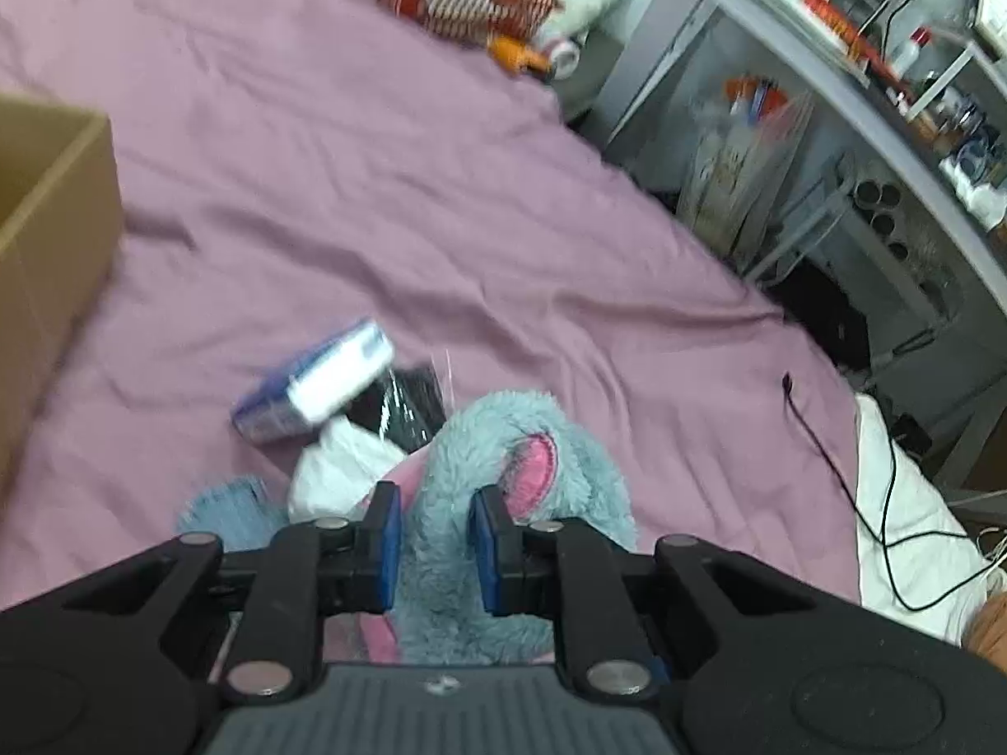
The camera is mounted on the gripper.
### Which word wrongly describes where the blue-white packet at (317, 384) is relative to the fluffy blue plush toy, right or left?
right

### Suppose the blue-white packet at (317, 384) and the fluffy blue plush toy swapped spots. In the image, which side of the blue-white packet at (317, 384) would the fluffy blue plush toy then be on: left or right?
left

